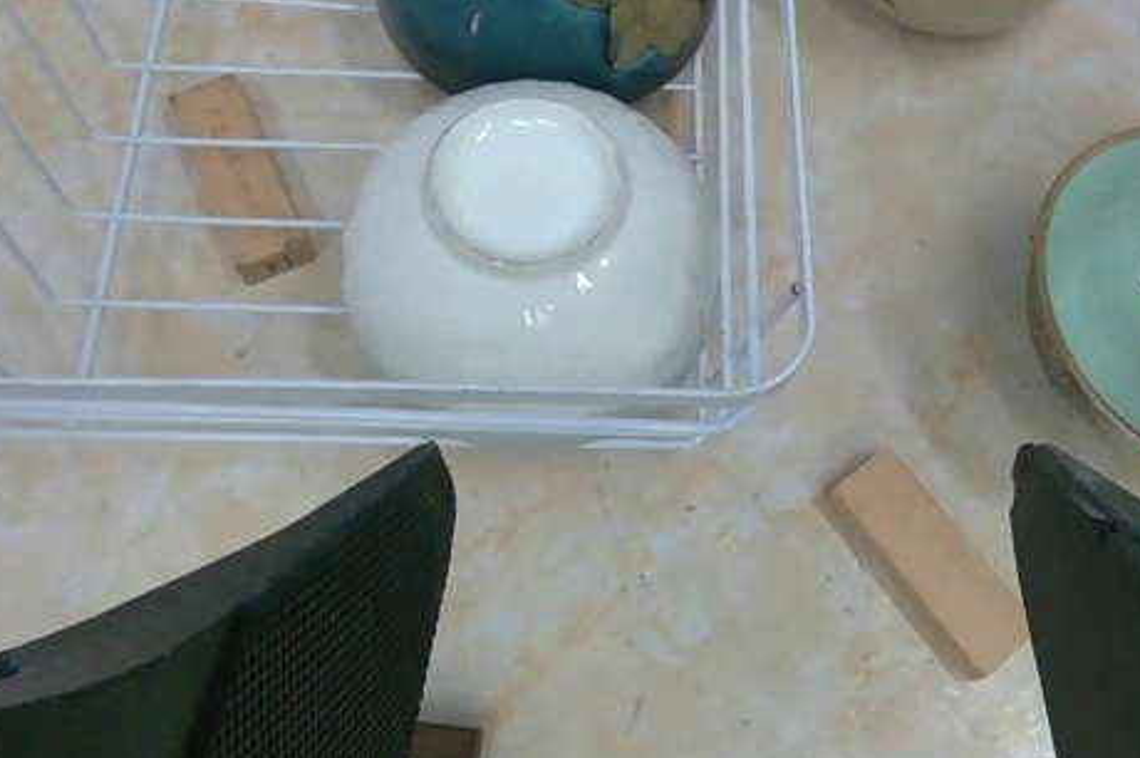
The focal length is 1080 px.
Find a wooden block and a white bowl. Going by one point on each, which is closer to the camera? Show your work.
Wooden block: at (952, 595), depth ≈ 33.8 cm
White bowl: at (529, 234), depth ≈ 28.6 cm
Comparison: 28.6 < 33.8
Answer: white bowl
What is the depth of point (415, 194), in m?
0.292
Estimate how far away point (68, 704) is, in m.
0.064
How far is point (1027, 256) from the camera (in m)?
0.402
